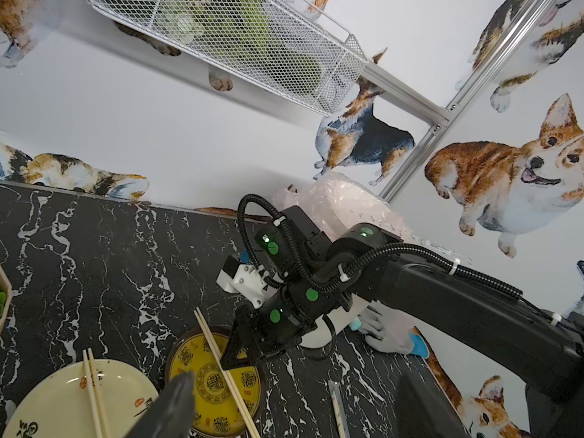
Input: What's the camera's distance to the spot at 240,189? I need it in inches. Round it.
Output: Approximately 31 inches.
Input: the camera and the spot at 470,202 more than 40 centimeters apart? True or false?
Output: True.
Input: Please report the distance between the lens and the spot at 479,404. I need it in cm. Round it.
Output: Approximately 75 centimeters.
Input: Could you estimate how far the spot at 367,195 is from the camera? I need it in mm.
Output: Approximately 642 millimeters.
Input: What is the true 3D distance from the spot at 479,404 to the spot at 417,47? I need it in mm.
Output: Approximately 749 millimeters.
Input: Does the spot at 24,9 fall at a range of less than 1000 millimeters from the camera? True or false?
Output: True.
